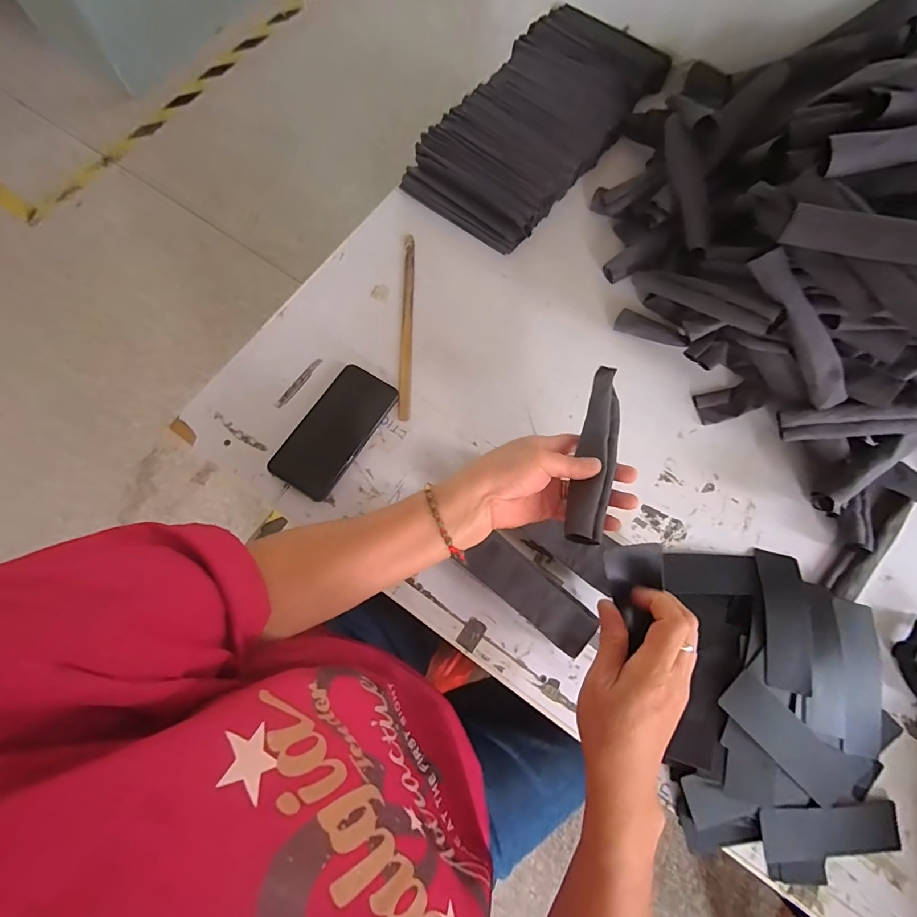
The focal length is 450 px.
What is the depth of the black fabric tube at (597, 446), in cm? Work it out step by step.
Opposite edges: (614, 368), (579, 543)
True span across the line of sight ~ 16.4 cm
Apparent span = sqrt((614 - 579)**2 + (543 - 368)**2) = 178 px
Distance = focal length * true span / apparent span = 450 * 16.4 / 178 = 41.5 cm
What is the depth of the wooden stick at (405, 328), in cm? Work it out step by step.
Opposite edges: (409, 234), (404, 421)
True span across the line of sight ~ 24.5 cm
Apparent span = sqrt((409 - 404)**2 + (421 - 234)**2) = 187 px
Distance = focal length * true span / apparent span = 450 * 24.5 / 187 = 59.0 cm
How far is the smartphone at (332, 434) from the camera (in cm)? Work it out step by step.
Opposite edges: (373, 375), (292, 487)
True span across the line of sight ~ 16.7 cm
Apparent span = sqrt((373 - 292)**2 + (487 - 375)**2) = 138 px
Distance = focal length * true span / apparent span = 450 * 16.7 / 138 = 54.5 cm
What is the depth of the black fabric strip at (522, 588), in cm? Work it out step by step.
Opposite edges: (475, 547), (588, 642)
True span across the line of sight ~ 15.5 cm
Apparent span = sqrt((588 - 475)**2 + (642 - 547)**2) = 148 px
Distance = focal length * true span / apparent span = 450 * 15.5 / 148 = 47.1 cm
